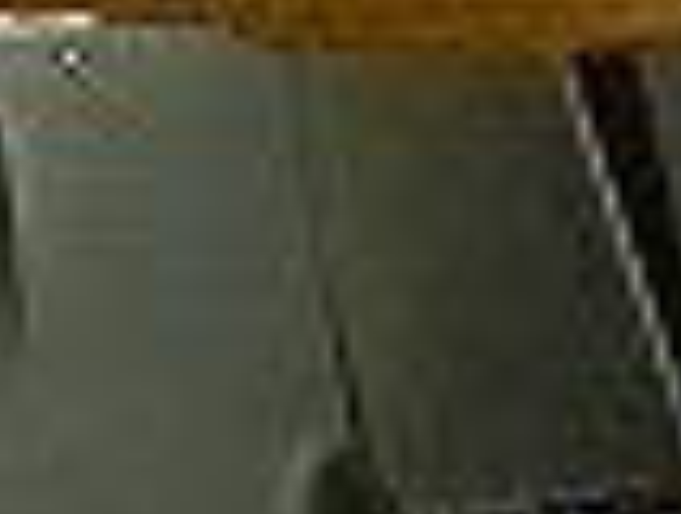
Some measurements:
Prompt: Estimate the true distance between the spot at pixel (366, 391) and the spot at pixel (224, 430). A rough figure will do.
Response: around 0.08 m

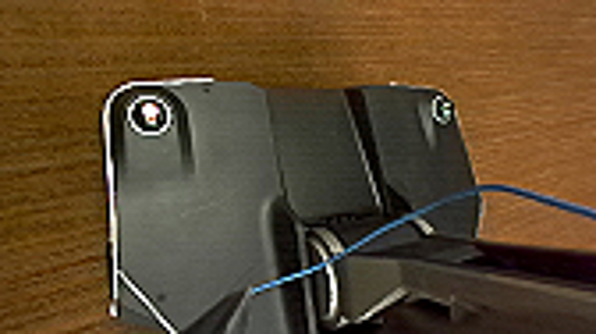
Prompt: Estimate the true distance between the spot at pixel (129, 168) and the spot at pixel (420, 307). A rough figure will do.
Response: around 0.37 m

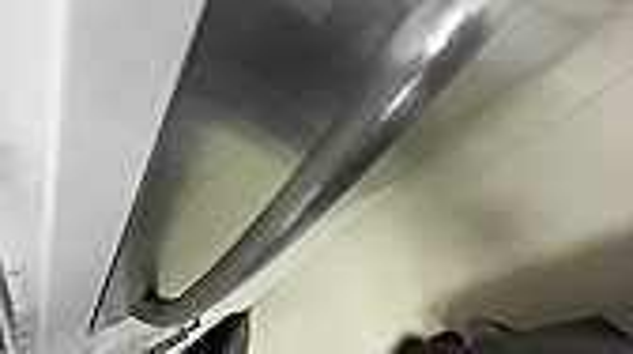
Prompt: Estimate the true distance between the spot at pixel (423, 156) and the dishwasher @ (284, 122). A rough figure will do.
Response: around 0.57 m

